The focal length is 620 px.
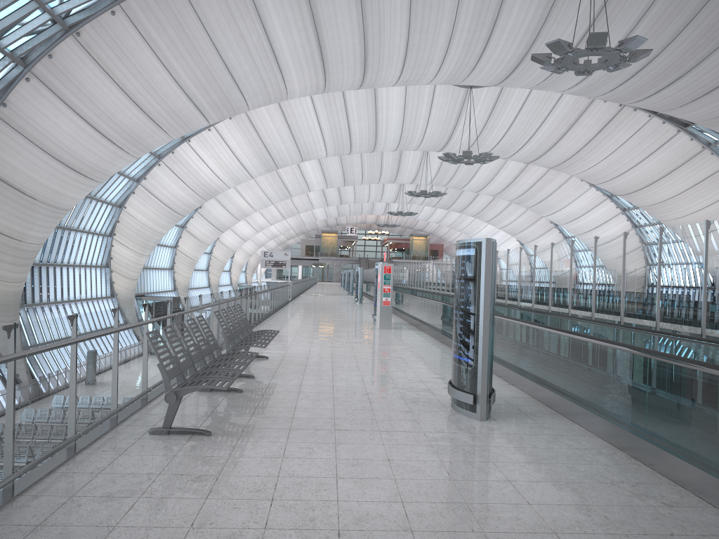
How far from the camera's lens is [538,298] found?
1250 cm

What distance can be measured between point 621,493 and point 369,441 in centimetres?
206

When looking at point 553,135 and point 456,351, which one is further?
point 553,135

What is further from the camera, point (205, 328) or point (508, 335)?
point (508, 335)

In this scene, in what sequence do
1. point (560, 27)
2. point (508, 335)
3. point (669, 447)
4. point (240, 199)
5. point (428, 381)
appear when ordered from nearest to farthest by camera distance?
point (669, 447) → point (428, 381) → point (508, 335) → point (560, 27) → point (240, 199)

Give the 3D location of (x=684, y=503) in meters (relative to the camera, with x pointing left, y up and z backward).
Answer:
(-2.17, -1.56, -4.16)

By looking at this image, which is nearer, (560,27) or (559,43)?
(559,43)

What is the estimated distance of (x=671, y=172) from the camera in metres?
45.7

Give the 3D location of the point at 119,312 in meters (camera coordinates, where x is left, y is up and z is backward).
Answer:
(2.31, -0.42, -5.99)

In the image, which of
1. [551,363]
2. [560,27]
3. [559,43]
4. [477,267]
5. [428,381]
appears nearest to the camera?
[477,267]

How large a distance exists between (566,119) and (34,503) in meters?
44.9

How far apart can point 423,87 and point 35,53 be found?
24.9 metres

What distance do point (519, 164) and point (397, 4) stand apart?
39.0 m

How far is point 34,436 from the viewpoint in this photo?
432 cm

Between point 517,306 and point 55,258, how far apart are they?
102 feet

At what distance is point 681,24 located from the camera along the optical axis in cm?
2636

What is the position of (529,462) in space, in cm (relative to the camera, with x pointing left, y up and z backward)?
(-136, -154, -499)

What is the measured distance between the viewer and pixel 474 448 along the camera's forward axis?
5.35 metres

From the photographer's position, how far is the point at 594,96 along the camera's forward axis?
34665mm

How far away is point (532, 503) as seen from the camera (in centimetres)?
406

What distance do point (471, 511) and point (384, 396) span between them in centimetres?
366

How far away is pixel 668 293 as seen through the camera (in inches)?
305

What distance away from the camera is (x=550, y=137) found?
45.8m
